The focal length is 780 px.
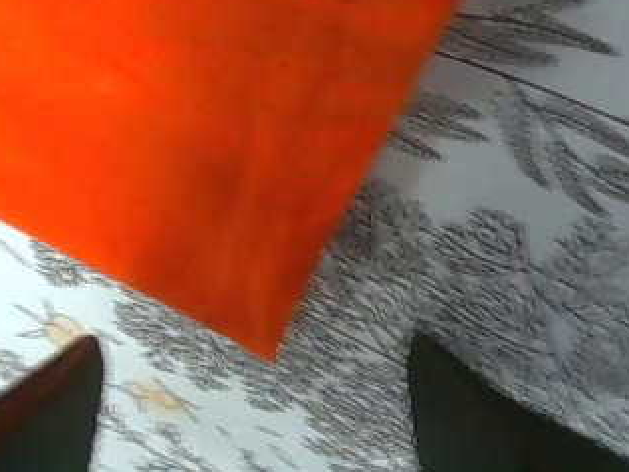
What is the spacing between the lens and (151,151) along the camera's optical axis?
13.6 centimetres

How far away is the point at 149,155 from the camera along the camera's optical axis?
0.137 meters

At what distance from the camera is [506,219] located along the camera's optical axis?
12.6 cm

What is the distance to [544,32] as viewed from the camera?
4.11 inches

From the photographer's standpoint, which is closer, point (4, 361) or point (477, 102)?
point (477, 102)

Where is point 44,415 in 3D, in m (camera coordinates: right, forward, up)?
(-0.038, 0.106, -0.025)

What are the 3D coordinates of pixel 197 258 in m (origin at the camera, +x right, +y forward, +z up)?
(-0.022, 0.148, -0.004)

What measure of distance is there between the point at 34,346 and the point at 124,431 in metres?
0.036

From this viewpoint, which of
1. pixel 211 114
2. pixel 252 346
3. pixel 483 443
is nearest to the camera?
pixel 483 443

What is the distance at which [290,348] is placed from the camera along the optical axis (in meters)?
0.166

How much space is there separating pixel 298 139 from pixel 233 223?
0.023 metres

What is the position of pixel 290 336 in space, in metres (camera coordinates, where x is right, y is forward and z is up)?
(-0.005, 0.164, -0.021)

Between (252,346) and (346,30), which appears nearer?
(346,30)

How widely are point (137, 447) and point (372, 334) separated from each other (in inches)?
3.90

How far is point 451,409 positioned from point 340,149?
43mm

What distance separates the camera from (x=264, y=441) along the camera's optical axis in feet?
0.637

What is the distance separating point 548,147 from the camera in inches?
4.53

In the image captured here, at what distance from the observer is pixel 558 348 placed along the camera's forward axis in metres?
0.140

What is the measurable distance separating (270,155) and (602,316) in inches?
2.39

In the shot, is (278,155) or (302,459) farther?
(302,459)

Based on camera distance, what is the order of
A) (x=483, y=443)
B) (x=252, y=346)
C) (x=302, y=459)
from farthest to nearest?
(x=302, y=459), (x=252, y=346), (x=483, y=443)

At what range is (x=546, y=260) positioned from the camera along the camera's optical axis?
128 mm
